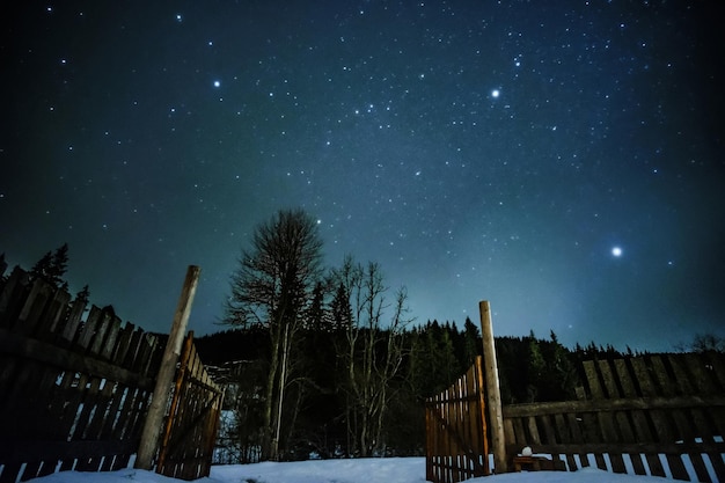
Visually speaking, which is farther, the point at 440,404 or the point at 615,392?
the point at 440,404

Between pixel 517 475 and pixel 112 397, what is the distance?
494cm

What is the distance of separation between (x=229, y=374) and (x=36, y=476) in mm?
21142

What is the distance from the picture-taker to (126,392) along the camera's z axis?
14.0ft

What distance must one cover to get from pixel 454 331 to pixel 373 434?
42.8 meters

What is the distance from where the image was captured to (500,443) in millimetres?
5543

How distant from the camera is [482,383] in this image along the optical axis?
6000 mm

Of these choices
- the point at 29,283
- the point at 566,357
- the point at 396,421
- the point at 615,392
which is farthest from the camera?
the point at 566,357

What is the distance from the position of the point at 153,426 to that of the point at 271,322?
1195 centimetres

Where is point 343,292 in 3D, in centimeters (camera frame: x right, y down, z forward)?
(-124, 330, 2241)

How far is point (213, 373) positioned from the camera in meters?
27.4

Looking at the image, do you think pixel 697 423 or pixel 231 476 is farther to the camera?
pixel 231 476

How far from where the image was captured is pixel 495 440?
5.59 meters

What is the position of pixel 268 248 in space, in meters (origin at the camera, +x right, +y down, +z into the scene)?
(-4.93, 0.36, 18.05)

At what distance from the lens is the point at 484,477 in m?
4.55

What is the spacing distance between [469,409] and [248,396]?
1718cm

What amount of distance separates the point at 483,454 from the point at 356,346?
19601mm

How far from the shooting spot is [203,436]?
727 cm

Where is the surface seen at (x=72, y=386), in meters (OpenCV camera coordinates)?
(-2.78, 1.39, 3.31)

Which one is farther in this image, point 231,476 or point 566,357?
point 566,357

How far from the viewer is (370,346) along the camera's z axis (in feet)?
66.3

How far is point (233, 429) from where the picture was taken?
781 inches

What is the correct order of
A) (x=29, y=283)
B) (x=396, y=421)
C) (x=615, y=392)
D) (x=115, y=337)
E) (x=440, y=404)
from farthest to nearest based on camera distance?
(x=396, y=421) → (x=440, y=404) → (x=615, y=392) → (x=115, y=337) → (x=29, y=283)
